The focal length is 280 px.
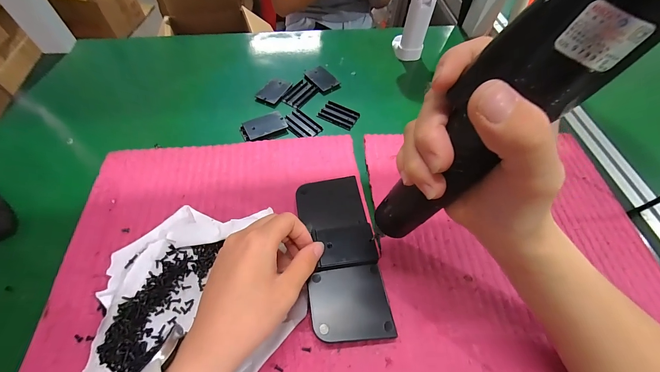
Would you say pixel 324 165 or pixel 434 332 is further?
pixel 324 165

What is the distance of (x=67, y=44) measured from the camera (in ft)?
1.546

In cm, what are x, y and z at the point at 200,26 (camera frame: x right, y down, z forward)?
(-46.7, -57.7, 102.5)

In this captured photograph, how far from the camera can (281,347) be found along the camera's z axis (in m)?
0.251

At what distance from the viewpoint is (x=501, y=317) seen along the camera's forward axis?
27.0 centimetres

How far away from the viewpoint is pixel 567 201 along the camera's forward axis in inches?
13.43

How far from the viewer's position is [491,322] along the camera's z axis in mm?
268

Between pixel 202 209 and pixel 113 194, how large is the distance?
0.350ft

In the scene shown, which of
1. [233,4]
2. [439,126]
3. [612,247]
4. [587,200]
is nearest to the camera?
[439,126]

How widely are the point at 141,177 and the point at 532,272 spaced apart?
15.53 inches

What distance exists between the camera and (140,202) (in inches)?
12.65

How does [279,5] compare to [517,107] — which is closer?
[517,107]

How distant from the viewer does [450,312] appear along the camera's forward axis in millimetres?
271

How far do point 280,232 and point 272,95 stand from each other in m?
0.270

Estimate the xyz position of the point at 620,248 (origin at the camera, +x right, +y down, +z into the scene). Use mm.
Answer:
(321, 69, 313)

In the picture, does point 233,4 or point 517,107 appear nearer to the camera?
point 517,107

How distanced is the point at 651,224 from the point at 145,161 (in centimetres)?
62.3

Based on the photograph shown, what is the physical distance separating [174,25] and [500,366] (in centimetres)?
123.6

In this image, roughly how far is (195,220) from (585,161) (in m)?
0.495

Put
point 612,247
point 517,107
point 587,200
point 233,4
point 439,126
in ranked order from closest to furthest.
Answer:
point 517,107
point 439,126
point 612,247
point 587,200
point 233,4

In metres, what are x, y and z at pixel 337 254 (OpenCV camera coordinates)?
(0.008, 0.065, 0.268)

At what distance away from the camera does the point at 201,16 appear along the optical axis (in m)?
1.002

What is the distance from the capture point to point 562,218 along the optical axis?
332 mm
